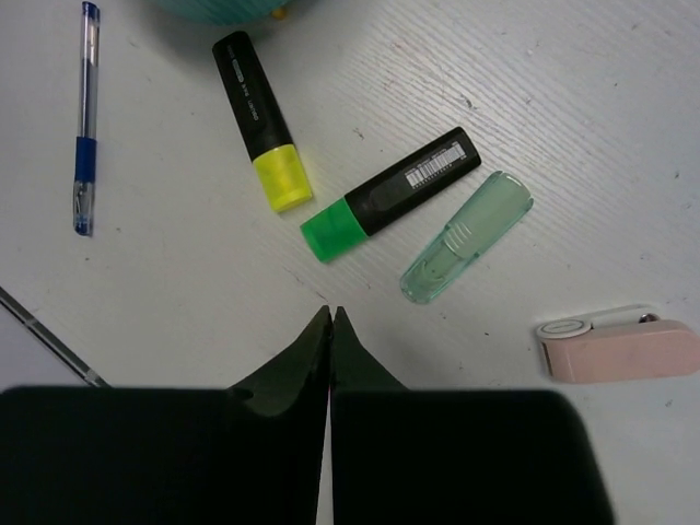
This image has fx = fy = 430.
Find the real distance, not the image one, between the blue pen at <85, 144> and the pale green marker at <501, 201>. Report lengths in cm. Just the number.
26.8

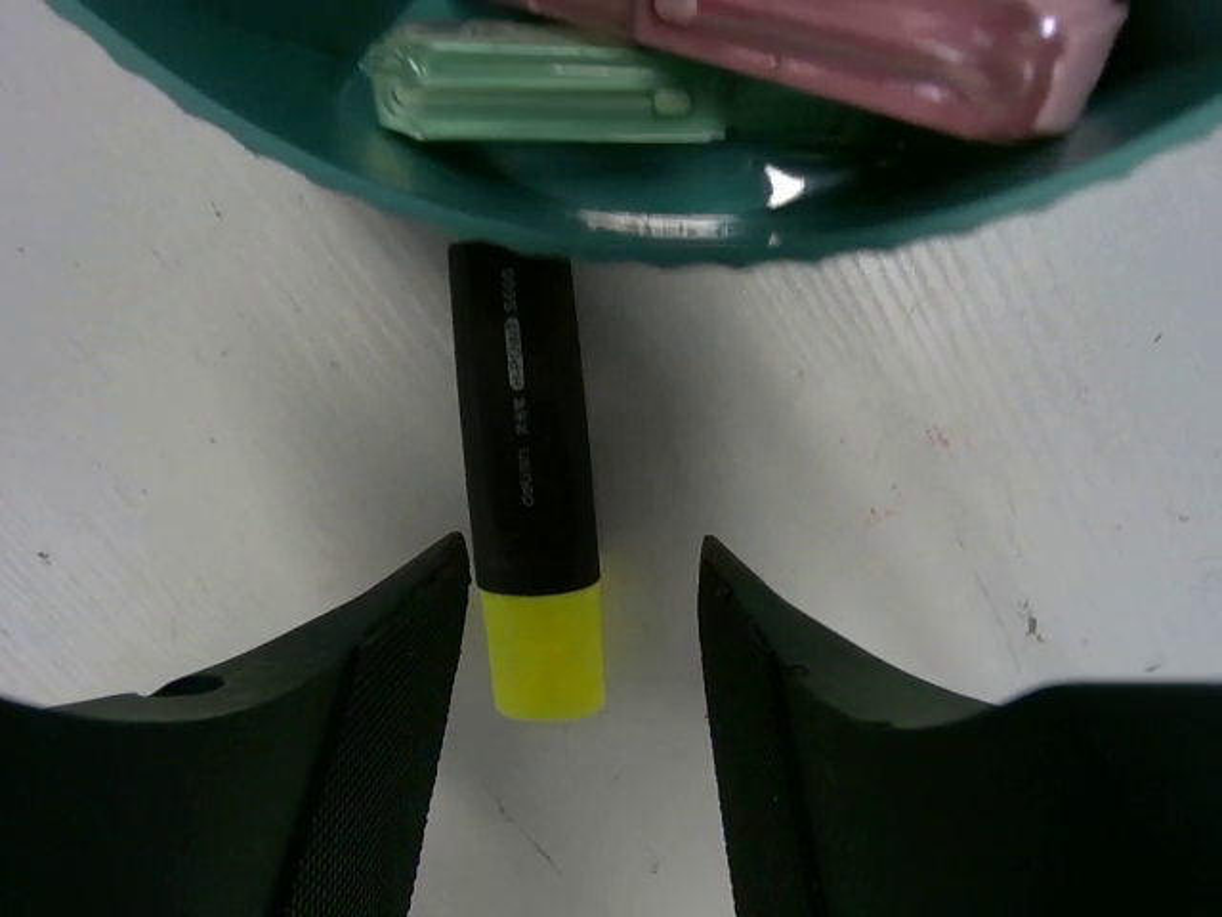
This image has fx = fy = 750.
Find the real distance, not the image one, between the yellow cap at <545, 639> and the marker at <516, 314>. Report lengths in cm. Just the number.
7.0

